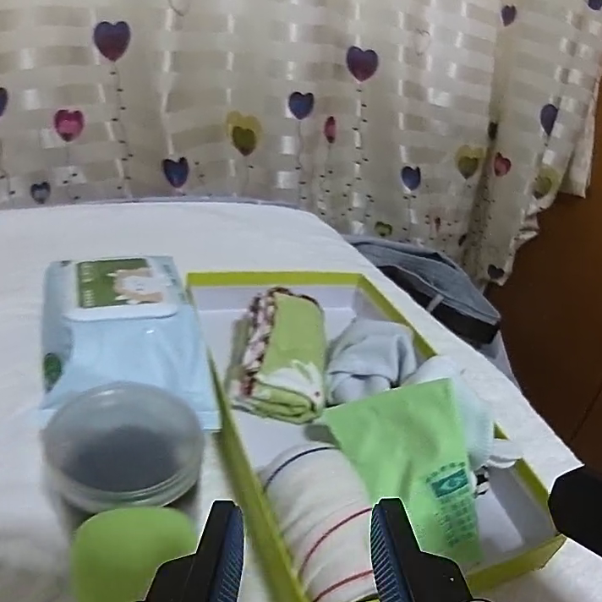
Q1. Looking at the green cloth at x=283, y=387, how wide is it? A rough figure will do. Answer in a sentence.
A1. A gripper closing on the green cloth at x=283, y=387 needs an opening of about 5 cm.

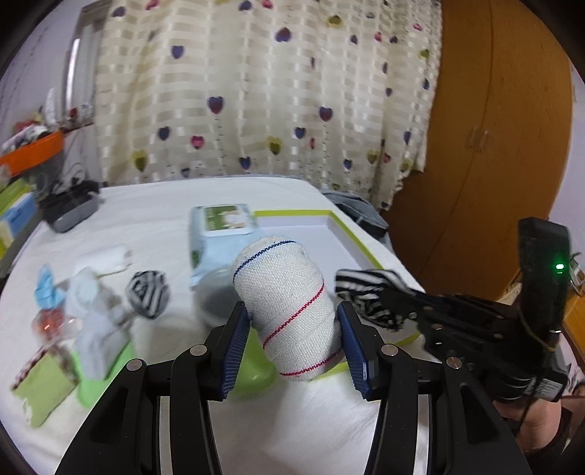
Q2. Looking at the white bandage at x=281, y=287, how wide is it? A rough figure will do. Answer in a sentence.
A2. A gripper closing on the white bandage at x=281, y=287 needs an opening of about 4 cm.

